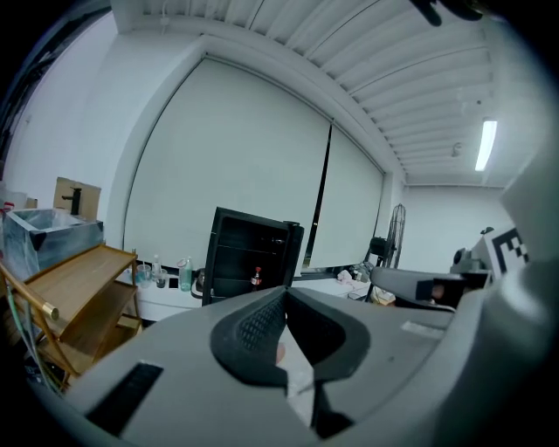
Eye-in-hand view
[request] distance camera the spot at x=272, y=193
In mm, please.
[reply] 1210
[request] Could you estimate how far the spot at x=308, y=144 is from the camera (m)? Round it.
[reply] 1.37
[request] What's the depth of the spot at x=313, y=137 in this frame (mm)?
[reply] 1398
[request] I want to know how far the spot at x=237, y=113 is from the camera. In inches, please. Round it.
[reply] 39
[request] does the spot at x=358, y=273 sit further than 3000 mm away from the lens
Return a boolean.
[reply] false
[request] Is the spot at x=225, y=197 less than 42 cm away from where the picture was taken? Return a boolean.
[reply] false
